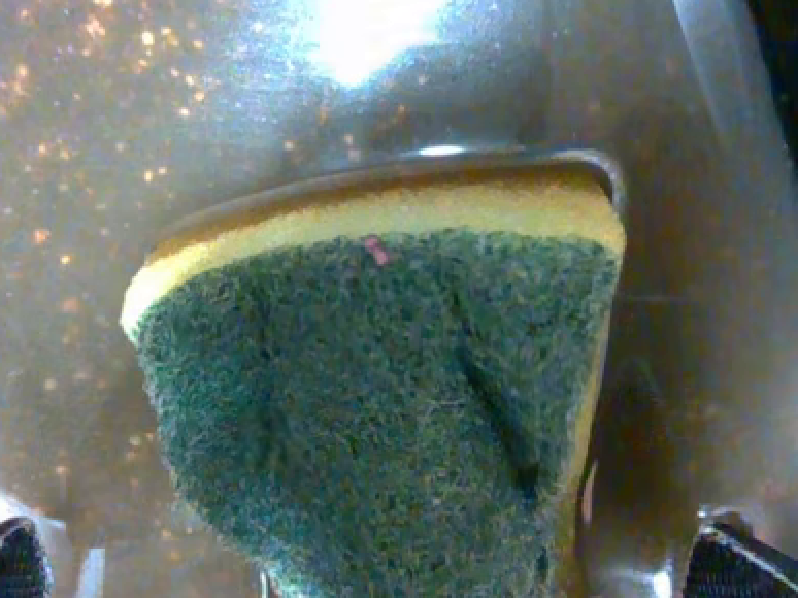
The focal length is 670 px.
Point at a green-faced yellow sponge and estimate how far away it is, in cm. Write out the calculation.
Pixel: (370, 417)
Endpoints: (157, 419), (592, 419)
Span in pixels = 592 - 157 = 435 px
Real span ~ 5.1 cm
Depth = focal length * real span / span in pixels = 670 * 5.1 / 435 = 7.9 cm
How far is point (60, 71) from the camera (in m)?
0.089
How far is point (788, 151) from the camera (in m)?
0.084
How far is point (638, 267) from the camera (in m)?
0.090
